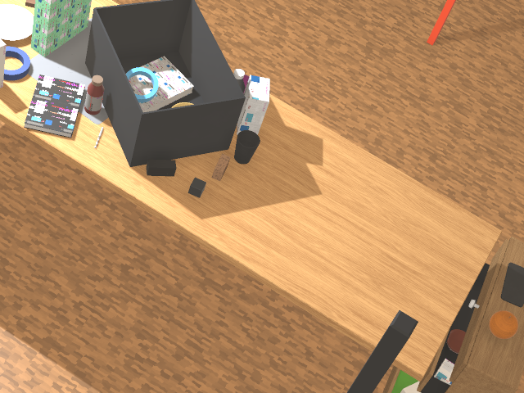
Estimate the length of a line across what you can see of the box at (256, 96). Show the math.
Real size ≈ 15.6 cm
Opposite edges: (249, 129), (261, 77)
Apparent size = √((261 - 249)² + (129 - 77)²) = 53 px
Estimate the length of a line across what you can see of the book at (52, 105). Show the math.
Real size ≈ 13.3 cm
Opposite edges: (31, 100), (78, 112)
Apparent size = √((78 - 31)² + (112 - 100)²) = 49 px
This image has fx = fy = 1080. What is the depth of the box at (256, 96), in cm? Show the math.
Distance from the camera = focal length × real size / apparent size = 1080 × 15.6 / 53 = 317.9 cm
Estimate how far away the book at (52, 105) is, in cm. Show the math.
Distance from the camera = focal length × real size / apparent size = 1080 × 13.3 / 49 = 293.1 cm
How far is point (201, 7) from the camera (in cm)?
466.1
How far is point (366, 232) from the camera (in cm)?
301.6
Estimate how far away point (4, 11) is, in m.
3.190
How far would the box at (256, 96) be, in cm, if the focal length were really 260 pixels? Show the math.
Distance from the camera = focal length × real size / apparent size = 260 × 15.6 / 53 = 76.5 cm
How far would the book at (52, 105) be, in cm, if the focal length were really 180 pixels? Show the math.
Distance from the camera = focal length × real size / apparent size = 180 × 13.3 / 49 = 48.9 cm
